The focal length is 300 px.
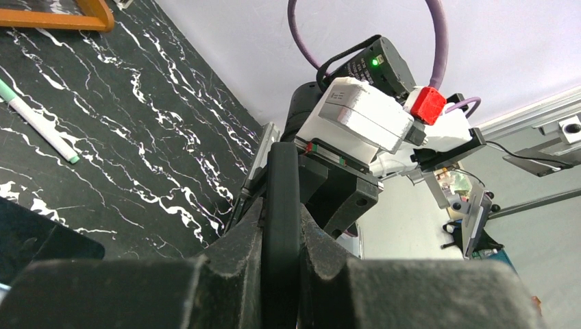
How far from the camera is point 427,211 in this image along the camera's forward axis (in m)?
2.425

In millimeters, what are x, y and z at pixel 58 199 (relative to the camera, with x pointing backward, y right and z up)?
(-340, -263, -38)

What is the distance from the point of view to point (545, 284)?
207.0 centimetres

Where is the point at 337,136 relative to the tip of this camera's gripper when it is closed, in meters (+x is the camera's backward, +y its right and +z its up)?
(-0.058, 0.039, 0.039)

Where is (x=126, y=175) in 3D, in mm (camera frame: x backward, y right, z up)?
(-423, -228, -11)

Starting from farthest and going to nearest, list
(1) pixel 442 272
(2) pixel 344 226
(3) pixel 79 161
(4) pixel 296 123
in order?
(3) pixel 79 161, (4) pixel 296 123, (2) pixel 344 226, (1) pixel 442 272

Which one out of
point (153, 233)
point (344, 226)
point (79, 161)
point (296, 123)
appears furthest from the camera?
point (153, 233)

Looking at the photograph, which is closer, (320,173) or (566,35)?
(320,173)

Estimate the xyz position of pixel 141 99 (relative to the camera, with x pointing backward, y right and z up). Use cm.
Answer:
(-49.8, -24.3, 11.4)

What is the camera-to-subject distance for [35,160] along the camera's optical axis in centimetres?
33.6

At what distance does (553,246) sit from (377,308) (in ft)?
9.709

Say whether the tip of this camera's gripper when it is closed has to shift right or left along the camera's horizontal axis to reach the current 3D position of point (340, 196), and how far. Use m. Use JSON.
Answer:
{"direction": "right", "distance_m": 0.043}

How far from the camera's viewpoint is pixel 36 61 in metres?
0.380

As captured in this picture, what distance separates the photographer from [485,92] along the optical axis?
27.38 inches

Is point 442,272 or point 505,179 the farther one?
point 505,179

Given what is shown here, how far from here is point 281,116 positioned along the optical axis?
2.682 feet

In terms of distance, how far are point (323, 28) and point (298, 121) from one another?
19.13 inches

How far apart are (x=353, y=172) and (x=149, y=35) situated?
548 mm

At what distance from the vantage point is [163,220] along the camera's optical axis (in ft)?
1.459

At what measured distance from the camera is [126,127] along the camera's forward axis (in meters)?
0.453

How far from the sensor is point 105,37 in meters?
0.484

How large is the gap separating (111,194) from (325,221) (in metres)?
0.314

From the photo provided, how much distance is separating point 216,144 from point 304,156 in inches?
17.72

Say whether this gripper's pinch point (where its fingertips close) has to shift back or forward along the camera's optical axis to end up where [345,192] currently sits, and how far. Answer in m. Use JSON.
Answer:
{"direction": "forward", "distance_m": 0.066}

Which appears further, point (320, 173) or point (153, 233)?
point (153, 233)

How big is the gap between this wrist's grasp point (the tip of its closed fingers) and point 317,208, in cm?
9.1

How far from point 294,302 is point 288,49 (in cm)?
68.5
